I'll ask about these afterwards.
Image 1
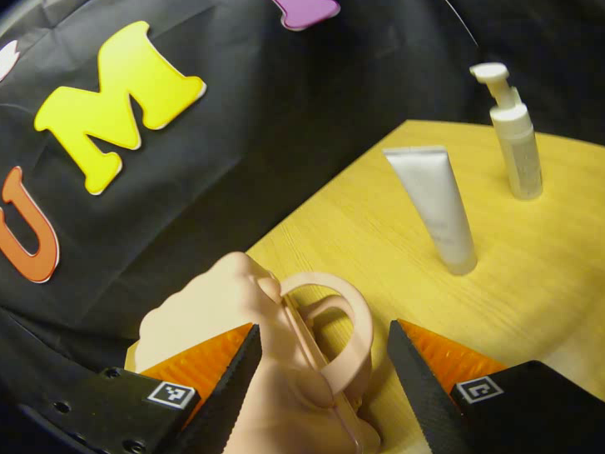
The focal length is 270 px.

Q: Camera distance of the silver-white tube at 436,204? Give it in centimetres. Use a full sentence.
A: Seen from the camera, the silver-white tube at 436,204 lies at a depth of 17.9cm.
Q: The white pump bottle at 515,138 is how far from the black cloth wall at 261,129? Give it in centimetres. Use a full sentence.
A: The Euclidean distance from the black cloth wall at 261,129 to the white pump bottle at 515,138 measures 48.5cm.
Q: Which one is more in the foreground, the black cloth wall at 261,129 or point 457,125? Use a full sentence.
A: In this photo, of the black cloth wall at 261,129 and point 457,125, the one closer to the camera is point 457,125.
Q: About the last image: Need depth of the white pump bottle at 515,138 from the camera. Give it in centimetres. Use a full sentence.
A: The distance between the lens and the white pump bottle at 515,138 is 18.4cm.
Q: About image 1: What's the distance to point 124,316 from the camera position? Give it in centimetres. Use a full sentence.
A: From the look of it, point 124,316 is 62.0cm from the camera.
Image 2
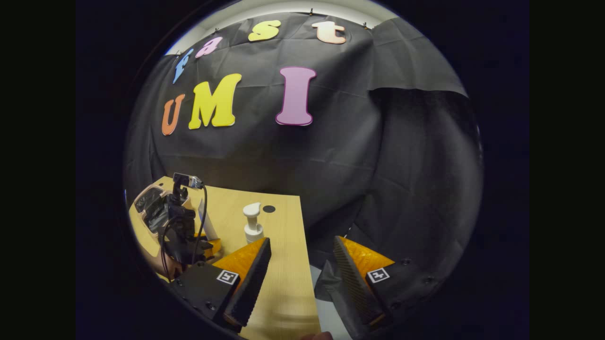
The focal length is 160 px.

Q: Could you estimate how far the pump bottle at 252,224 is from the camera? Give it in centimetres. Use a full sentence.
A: The pump bottle at 252,224 appears at a camera distance of 34.8cm.
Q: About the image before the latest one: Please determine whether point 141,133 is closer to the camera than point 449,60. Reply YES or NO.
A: YES
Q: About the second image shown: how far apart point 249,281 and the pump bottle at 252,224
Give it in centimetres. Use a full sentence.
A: Going straight from point 249,281 to the pump bottle at 252,224 covers 29.1cm.
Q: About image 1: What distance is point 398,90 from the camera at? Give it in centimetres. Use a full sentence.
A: From the look of it, point 398,90 is 56.7cm from the camera.
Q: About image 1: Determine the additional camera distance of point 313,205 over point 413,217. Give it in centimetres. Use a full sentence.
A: Behind point 413,217, at a greater camera distance, sits point 313,205, by 21.5cm.
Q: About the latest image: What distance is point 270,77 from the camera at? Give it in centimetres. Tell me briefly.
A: Point 270,77 appears at a camera distance of 54.7cm.
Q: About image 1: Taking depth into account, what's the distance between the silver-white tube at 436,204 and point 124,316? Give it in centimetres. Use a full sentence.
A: Measured point to point, the silver-white tube at 436,204 and point 124,316 are 84.5cm apart.
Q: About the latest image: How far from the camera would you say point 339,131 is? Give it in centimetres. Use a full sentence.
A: From the look of it, point 339,131 is 67.4cm from the camera.
